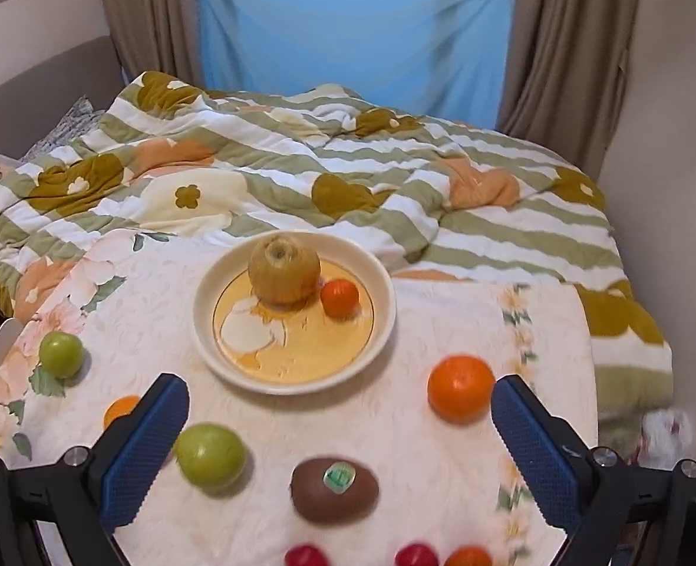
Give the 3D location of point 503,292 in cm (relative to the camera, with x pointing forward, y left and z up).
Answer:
(40.5, -18.6, -1.2)

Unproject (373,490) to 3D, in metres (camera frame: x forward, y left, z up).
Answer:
(0.229, -0.019, -0.149)

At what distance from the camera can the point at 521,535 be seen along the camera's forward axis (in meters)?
0.218

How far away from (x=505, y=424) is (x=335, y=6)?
60.92 inches

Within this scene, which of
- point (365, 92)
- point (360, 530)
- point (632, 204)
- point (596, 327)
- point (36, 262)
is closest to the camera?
point (360, 530)

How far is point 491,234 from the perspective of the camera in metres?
0.772

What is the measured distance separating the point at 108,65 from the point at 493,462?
190.1 cm

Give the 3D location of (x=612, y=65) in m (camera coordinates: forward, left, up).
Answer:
(0.829, -0.929, 0.747)

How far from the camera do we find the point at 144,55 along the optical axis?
118.2 centimetres

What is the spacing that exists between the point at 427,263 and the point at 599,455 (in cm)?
64.1

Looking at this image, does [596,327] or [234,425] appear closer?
[234,425]

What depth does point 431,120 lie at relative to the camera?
1123mm

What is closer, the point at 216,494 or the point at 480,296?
the point at 216,494

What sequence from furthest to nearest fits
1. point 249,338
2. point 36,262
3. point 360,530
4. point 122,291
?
point 36,262
point 122,291
point 249,338
point 360,530

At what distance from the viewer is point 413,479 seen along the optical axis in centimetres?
26.0

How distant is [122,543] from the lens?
19.6 cm

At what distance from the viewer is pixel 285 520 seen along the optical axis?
9.16 inches

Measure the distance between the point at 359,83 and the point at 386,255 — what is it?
106.1 centimetres

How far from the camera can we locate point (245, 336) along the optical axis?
1.127 ft

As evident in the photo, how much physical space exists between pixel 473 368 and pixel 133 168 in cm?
101.5

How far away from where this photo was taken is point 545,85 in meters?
1.031

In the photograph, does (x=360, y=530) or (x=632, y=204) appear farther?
(x=632, y=204)

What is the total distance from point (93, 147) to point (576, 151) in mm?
1762
